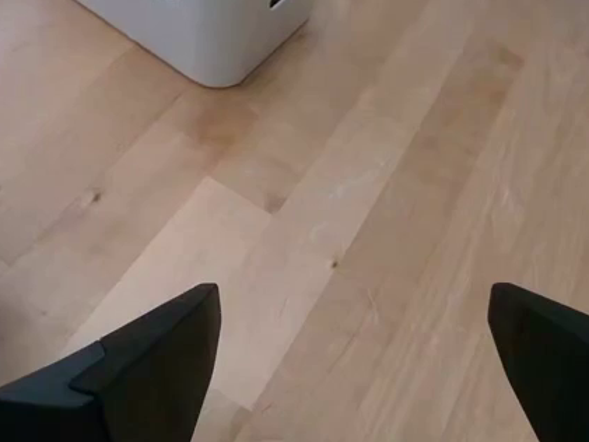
Which has the larger distance to the camera, the counter located at (x=490, y=185) or the spot at (x=189, y=6)? Tell me briefly. I think the counter located at (x=490, y=185).
From the camera, how far is the spot at (x=423, y=52)? Tell me briefly. That's 35.5cm.
Estimate depth: the spot at (x=420, y=204). Tell me briefly. Around 29.1cm.
distance the spot at (x=340, y=291) and the spot at (x=44, y=111)
Tell me briefly. Estimated: 20.1cm.
Work out how far the spot at (x=44, y=111) is from the camera's viewpoint. Tell me briefly. About 26.9cm.
please estimate depth for the spot at (x=102, y=210)
Tell me briefly. Close to 25.0cm.
